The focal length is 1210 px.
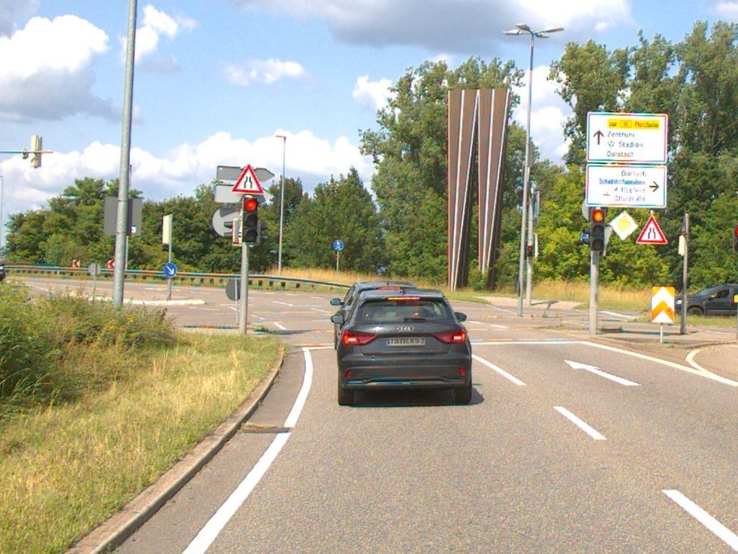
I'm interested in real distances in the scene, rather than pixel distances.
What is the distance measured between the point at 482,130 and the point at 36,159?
32.2 meters

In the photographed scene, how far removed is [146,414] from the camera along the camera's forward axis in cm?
1240

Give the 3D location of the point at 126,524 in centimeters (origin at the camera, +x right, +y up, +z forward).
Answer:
(-146, -143, 748)

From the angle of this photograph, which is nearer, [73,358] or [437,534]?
[437,534]

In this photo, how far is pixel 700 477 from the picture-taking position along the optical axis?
960 cm

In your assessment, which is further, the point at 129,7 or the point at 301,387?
the point at 129,7

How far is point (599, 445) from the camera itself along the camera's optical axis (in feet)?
37.9

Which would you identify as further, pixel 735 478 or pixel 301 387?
pixel 301 387

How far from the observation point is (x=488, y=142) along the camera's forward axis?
73551 millimetres

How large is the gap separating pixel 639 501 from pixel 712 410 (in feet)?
21.4

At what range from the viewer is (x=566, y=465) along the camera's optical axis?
10.2 meters

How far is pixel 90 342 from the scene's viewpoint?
16095 millimetres

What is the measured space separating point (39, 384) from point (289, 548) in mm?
5520

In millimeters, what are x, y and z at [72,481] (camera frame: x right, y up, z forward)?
(-2050, -1353, 8631)

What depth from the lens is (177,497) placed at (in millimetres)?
8747

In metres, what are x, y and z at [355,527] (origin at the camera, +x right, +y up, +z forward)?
(-0.08, -1.53, 7.79)

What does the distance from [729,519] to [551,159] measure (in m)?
25.9

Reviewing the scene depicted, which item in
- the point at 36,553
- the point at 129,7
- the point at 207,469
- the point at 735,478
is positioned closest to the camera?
the point at 36,553

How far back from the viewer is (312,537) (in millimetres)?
7422

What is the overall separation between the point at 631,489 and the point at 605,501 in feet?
1.79

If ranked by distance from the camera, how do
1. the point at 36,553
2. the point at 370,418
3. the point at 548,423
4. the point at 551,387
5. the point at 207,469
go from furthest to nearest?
the point at 551,387
the point at 370,418
the point at 548,423
the point at 207,469
the point at 36,553

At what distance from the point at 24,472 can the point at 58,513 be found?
1389 mm

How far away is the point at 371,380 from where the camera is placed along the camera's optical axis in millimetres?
14906
